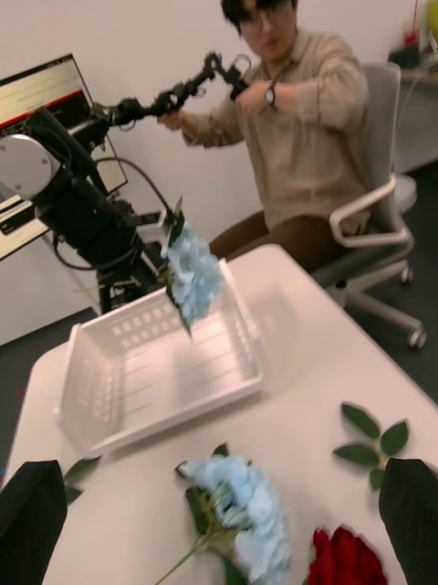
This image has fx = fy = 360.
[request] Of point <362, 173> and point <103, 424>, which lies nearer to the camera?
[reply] Point <103, 424> is nearer the lens.
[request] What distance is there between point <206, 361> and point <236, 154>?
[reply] approx 1.713 meters
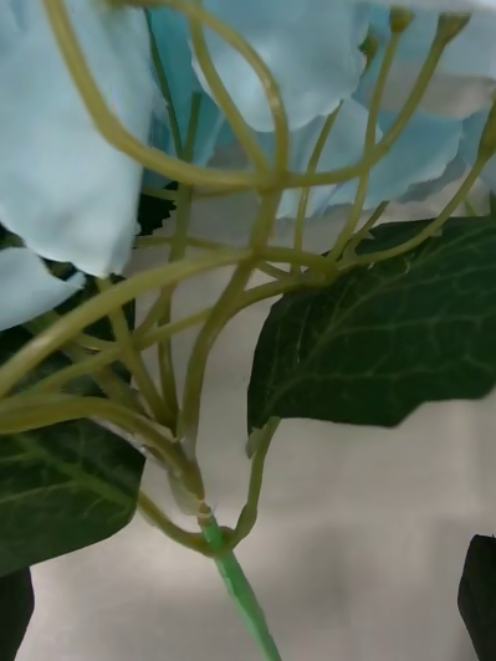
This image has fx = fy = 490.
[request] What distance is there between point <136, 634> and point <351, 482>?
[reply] approx 0.069 meters
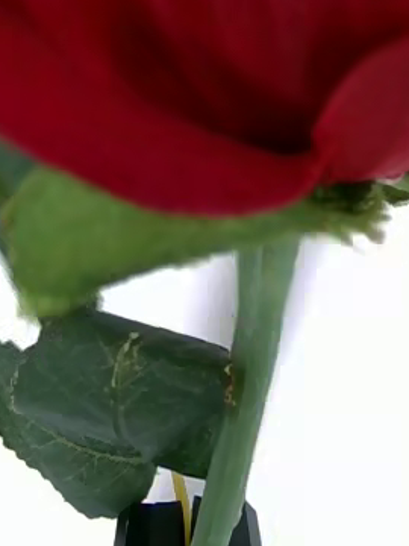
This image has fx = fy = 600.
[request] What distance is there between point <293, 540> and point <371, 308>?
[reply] approx 0.123 meters
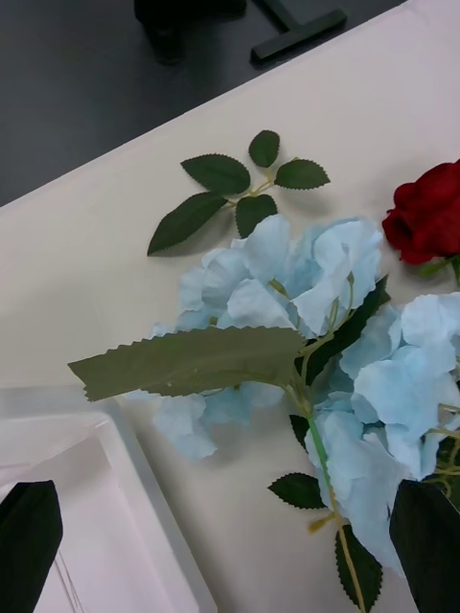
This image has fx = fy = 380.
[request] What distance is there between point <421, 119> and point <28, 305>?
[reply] approx 0.378 meters
